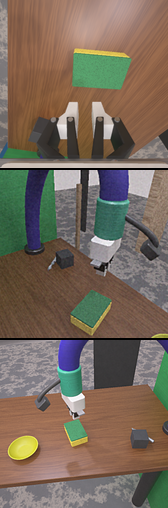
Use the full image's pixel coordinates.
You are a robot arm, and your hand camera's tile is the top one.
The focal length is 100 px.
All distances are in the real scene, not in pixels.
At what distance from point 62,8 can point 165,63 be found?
0.824 feet

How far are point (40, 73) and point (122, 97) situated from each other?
0.738 ft

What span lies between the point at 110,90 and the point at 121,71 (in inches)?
3.28

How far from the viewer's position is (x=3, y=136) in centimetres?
178.1

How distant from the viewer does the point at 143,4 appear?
190 millimetres

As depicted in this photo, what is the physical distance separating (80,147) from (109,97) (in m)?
0.286

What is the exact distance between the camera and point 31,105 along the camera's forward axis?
30.2 centimetres

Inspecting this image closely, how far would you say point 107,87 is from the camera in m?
0.230

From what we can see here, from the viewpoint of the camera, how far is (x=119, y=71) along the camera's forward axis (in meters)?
0.211

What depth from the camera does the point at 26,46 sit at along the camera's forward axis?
21.9 cm

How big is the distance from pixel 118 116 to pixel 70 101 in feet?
0.545

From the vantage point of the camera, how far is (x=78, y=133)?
383 millimetres

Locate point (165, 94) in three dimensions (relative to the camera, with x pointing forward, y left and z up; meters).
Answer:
(0.296, -0.232, -0.030)

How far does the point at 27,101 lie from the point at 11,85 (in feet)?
0.185

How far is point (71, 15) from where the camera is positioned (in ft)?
0.639

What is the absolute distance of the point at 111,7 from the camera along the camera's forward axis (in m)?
0.190

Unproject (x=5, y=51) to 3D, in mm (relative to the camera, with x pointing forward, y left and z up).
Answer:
(1049, 775, 315)

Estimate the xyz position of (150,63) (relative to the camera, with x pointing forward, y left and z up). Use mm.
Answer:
(247, -155, 46)
